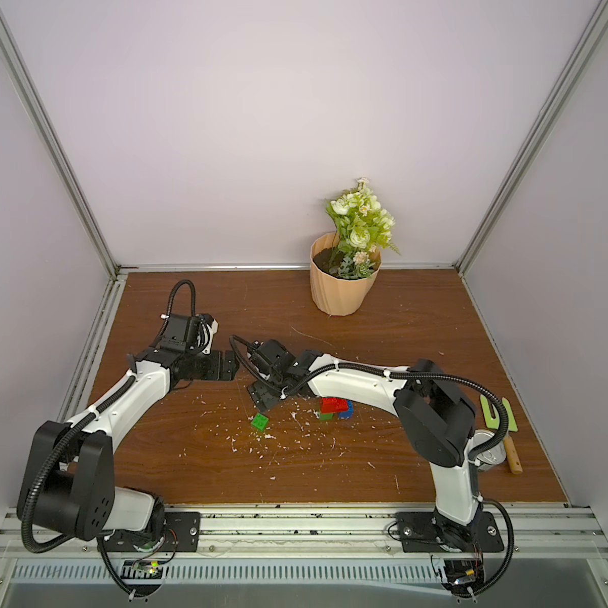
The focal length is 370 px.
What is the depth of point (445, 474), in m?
0.562
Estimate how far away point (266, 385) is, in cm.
69.9
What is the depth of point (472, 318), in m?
1.119
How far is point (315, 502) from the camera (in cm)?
78.8
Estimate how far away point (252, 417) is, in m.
0.904
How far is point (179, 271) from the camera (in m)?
1.238
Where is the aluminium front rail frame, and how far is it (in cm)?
(274, 535), 76.2 cm
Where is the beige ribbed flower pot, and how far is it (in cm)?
(334, 296), 100.3 cm
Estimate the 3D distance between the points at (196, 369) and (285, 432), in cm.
28.8
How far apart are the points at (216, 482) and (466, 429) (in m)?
0.542
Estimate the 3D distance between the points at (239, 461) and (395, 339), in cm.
54.9
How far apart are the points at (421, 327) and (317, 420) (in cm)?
42.9
